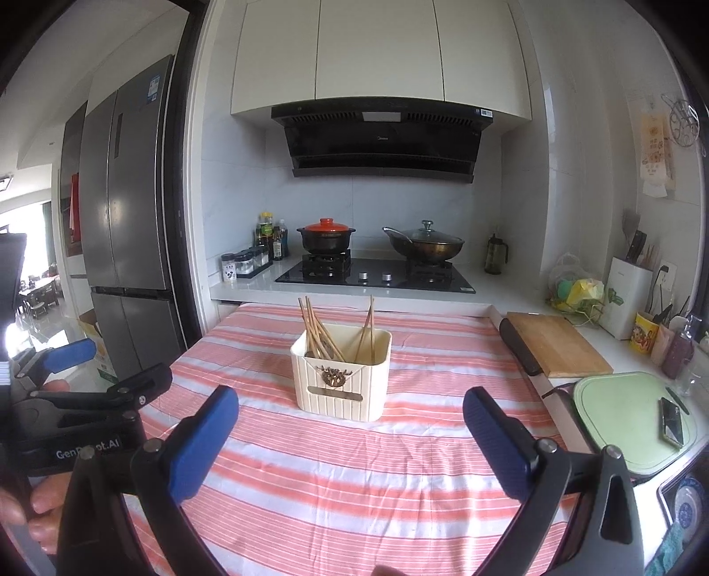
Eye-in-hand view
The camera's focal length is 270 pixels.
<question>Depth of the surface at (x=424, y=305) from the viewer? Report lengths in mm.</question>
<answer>Around 852 millimetres.</answer>
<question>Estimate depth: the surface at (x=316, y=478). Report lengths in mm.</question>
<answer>It's roughly 335 millimetres from the lens.</answer>
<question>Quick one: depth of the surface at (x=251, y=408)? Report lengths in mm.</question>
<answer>Around 465 millimetres.</answer>
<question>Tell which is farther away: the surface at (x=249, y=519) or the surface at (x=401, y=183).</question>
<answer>It's the surface at (x=401, y=183).</answer>
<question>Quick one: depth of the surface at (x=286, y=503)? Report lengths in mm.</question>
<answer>It's 290 millimetres away.</answer>
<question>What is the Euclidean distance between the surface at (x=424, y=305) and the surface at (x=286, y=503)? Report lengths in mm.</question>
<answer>That's roughly 704 millimetres.</answer>
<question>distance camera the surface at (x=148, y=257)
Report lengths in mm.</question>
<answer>That's 885 millimetres.</answer>
